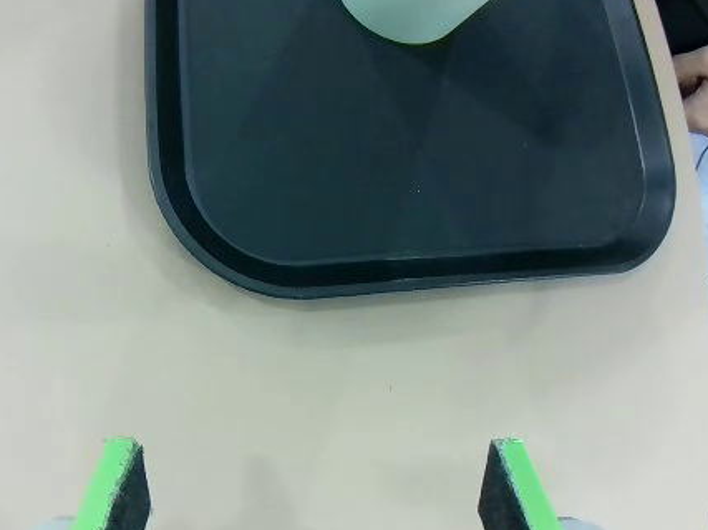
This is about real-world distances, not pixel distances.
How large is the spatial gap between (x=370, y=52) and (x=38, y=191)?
0.529 feet

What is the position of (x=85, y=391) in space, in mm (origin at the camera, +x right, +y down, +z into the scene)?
(-108, 50, 222)

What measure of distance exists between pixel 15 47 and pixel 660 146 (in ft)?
1.113

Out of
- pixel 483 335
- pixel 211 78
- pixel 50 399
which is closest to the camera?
pixel 50 399

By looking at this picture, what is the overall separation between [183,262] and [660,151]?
0.874ft

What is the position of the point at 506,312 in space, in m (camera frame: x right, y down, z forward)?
(0.073, 0.022, 0.280)

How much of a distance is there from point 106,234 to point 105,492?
15.1 centimetres

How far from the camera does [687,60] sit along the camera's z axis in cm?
41.2

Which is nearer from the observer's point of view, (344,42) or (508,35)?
(344,42)

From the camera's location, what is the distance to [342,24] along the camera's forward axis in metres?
0.269

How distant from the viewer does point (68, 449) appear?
217mm

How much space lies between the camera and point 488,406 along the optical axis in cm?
27.2

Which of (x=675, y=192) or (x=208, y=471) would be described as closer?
(x=208, y=471)

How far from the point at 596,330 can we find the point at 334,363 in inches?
5.58

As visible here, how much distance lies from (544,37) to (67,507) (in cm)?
32.9

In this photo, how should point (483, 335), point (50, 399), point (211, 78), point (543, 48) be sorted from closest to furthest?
point (50, 399), point (211, 78), point (483, 335), point (543, 48)

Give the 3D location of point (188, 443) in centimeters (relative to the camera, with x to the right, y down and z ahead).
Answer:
(-6.8, 7.3, 23.2)

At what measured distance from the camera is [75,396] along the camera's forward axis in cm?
22.0

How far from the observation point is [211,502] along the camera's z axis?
0.231 meters

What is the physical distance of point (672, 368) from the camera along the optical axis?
31.0cm

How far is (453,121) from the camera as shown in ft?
0.916

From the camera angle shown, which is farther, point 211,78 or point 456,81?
point 456,81

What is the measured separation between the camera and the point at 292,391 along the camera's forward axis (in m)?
0.247
